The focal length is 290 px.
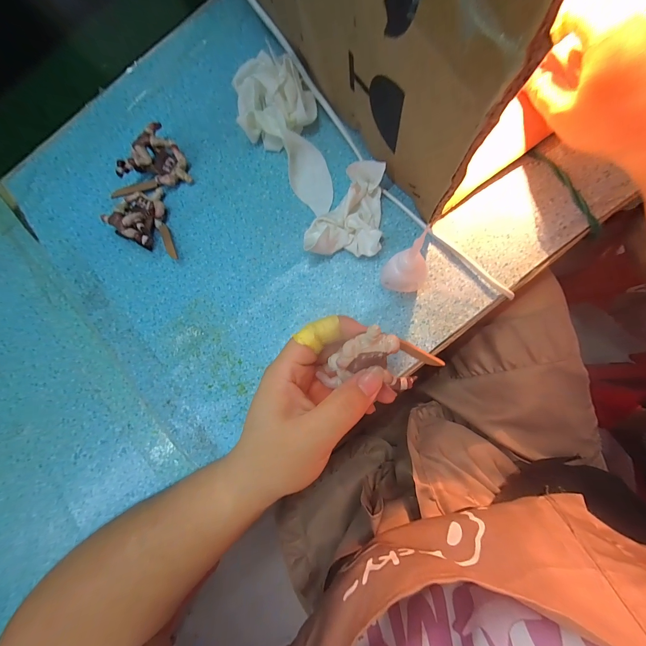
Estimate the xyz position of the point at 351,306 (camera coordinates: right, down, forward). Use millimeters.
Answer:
(25, -15, 262)

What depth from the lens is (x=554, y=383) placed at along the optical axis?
325 mm

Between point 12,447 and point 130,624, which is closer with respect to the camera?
point 130,624

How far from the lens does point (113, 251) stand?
0.972 ft

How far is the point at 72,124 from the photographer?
0.320 m

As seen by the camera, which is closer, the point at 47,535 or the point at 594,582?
the point at 594,582

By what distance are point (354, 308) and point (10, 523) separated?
1.324 ft

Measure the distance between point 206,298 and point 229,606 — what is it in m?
1.185

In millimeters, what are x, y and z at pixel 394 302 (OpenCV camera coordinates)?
(63, -18, 258)

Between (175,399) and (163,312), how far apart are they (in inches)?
3.30

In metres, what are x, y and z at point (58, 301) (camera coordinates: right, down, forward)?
(-0.270, -0.022, 0.298)

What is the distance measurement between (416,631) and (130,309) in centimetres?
34.3

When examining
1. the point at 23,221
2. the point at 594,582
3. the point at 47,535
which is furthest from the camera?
the point at 23,221

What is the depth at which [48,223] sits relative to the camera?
1.009ft

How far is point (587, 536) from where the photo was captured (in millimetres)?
199

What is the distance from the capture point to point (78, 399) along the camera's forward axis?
11.27 inches

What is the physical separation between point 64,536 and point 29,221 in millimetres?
319

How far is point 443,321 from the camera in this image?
0.250 metres

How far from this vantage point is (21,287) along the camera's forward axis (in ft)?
0.998

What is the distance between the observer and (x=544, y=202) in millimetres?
249

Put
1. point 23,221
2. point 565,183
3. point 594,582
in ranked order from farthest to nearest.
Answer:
1. point 23,221
2. point 565,183
3. point 594,582

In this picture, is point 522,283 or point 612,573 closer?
point 612,573

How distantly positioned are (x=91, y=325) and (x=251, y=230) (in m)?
0.186
